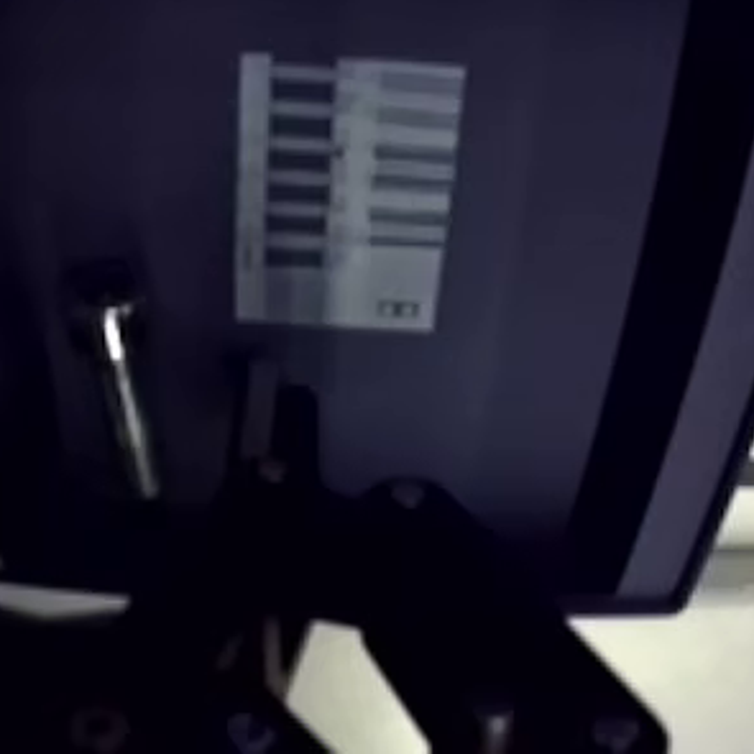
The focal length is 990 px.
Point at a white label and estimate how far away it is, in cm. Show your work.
Pixel: (351, 123)
Endpoints: (239, 186), (451, 198)
Span in pixels = √((451 - 239)² + (198 - 186)²) = 212 px
Physical span ≈ 3.6 cm
Distance = focal length × physical span / span in pixels = 990 × 3.6 / 212 = 16.8 cm
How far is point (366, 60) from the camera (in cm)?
15.2
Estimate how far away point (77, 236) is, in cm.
17.0
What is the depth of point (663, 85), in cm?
15.2
